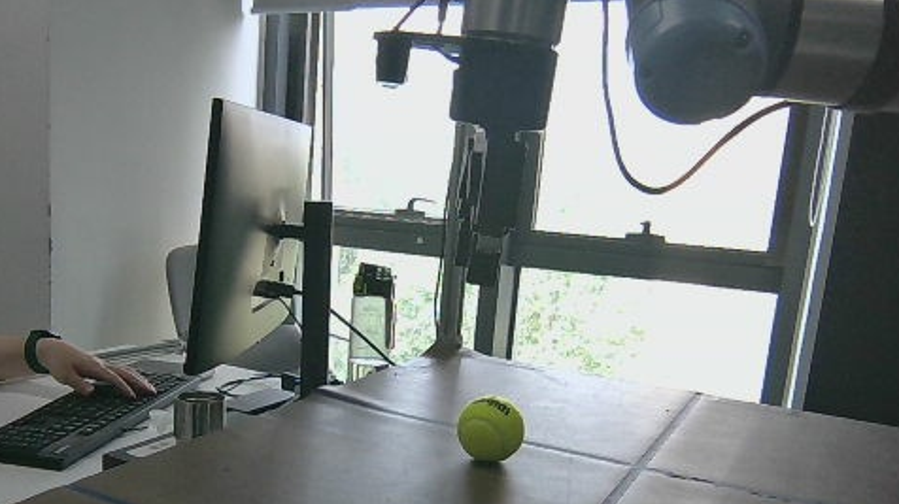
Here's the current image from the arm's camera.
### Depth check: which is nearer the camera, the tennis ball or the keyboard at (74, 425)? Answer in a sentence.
The tennis ball is the nearer one.

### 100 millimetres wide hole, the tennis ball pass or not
yes

